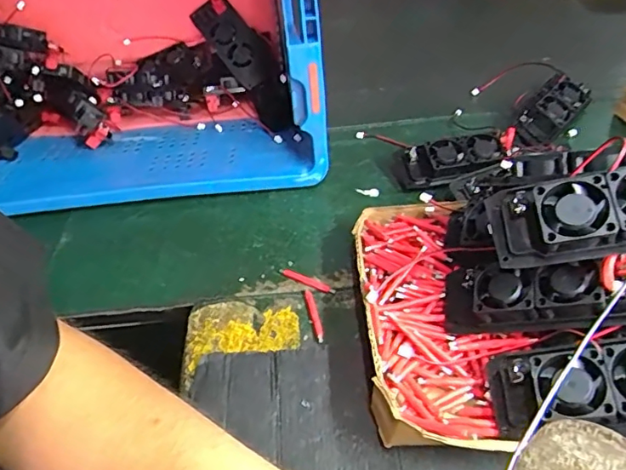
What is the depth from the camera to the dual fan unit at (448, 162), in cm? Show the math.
Opposite edges: (394, 173), (502, 148)
True span across the line of sight: about 11.8 cm
Span in pixels = sqrt((502 - 394)^2 + (173 - 148)^2) = 111 px
Focal length: about 530 px
Distance from the camera = focal length * true span / span in pixels = 530 * 11.8 / 111 = 56.3 cm
